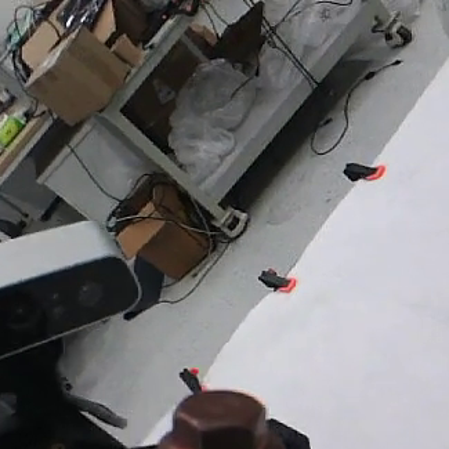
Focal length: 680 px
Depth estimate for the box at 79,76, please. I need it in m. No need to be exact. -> 2.24 meters.
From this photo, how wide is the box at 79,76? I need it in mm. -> 242 millimeters.
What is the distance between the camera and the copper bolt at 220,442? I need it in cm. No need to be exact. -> 10 centimeters.
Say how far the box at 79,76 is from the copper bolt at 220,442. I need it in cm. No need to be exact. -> 232 centimeters.
